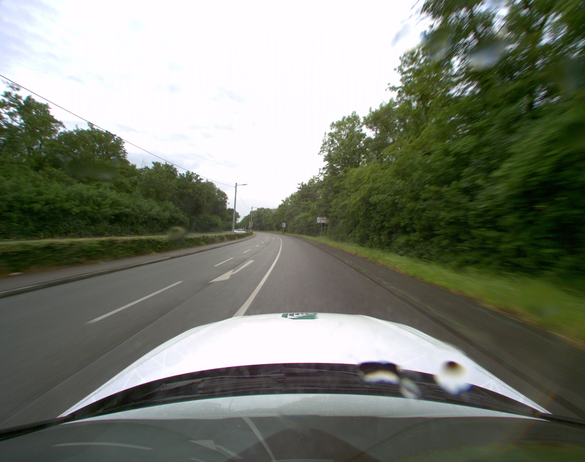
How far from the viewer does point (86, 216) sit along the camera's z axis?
26.1 meters

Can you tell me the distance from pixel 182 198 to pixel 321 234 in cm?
4270

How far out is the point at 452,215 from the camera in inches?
298

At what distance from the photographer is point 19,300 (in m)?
4.83

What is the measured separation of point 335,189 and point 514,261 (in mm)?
28679

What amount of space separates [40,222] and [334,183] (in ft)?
101

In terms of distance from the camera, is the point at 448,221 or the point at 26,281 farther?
the point at 448,221

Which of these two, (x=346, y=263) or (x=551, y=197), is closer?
(x=551, y=197)

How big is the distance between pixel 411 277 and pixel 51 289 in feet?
32.7

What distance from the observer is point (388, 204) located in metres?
11.3

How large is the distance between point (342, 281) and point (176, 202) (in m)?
58.5

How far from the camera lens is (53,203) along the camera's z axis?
875 inches

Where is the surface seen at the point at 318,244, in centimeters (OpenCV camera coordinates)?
(220, 152, 2248)

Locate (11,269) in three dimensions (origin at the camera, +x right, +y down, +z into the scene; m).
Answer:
(-8.33, 1.15, 6.41)

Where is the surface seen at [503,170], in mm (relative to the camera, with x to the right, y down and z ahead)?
(5451, -1534, 5758)

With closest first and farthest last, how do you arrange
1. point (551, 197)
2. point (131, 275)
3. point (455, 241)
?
point (551, 197) < point (131, 275) < point (455, 241)

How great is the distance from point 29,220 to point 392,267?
31868mm

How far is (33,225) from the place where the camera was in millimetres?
21316

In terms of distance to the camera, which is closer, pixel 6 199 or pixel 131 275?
pixel 131 275

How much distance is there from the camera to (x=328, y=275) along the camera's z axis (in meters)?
7.55

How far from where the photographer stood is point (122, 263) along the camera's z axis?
9.24 metres

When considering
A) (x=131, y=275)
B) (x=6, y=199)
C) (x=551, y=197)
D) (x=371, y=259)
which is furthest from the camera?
(x=6, y=199)

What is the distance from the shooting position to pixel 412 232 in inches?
388
